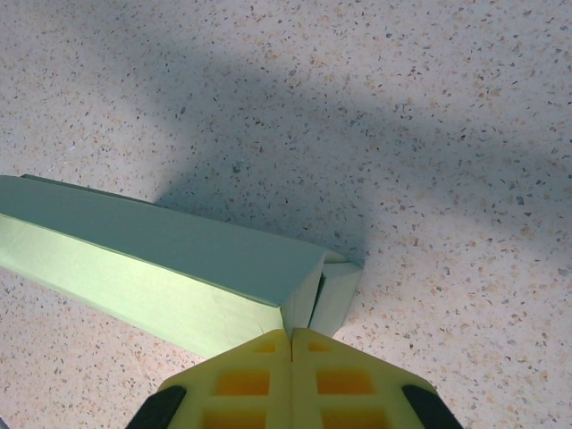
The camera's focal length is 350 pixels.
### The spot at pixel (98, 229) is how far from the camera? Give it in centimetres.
About 13cm.

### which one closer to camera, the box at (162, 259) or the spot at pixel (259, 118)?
The box at (162, 259) sits closer.

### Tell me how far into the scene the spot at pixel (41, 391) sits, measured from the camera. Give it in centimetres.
28cm from the camera.

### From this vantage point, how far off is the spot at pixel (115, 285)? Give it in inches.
5in from the camera.

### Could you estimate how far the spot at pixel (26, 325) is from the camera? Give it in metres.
I'd say 0.29m.

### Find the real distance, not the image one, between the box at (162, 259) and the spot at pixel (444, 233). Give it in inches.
Around 6in, point to point.

